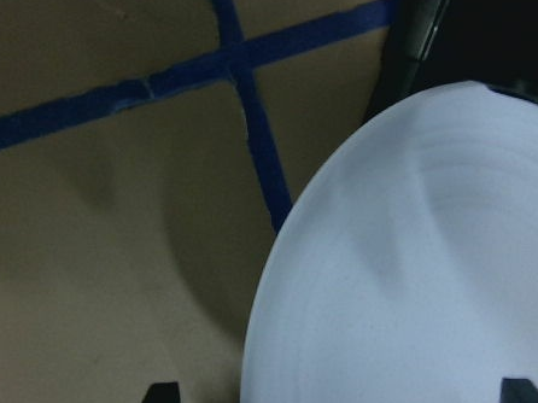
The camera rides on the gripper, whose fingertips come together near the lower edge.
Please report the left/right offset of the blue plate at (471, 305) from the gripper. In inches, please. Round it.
2 in to the right, more or less.
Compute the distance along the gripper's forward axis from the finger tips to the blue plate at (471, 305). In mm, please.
Still 61 mm.
